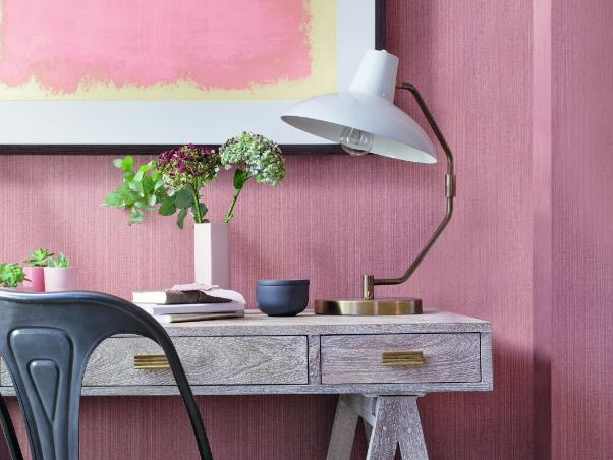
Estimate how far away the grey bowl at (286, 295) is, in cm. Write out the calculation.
Edge pixels: (255, 297), (309, 297)
Physical size ~ 11.1 cm
Size in the image = 309 - 255 = 54 px
Focal length ~ 960 px
Distance = focal length * physical size / size in the image = 960 * 11.1 / 54 = 197.3 cm
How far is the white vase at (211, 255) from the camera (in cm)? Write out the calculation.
Edge pixels: (210, 221), (211, 286)
Physical size ~ 14.1 cm
Size in the image = sqrt((211 - 210)**2 + (286 - 221)**2) = 65 px
Distance = focal length * physical size / size in the image = 960 * 14.1 / 65 = 208.2 cm
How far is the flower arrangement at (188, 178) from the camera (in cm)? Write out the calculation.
Edge pixels: (103, 203), (286, 166)
Physical size ~ 40.3 cm
Size in the image = sqrt((286 - 103)**2 + (203 - 166)**2) = 187 px
Distance = focal length * physical size / size in the image = 960 * 40.3 / 187 = 206.9 cm
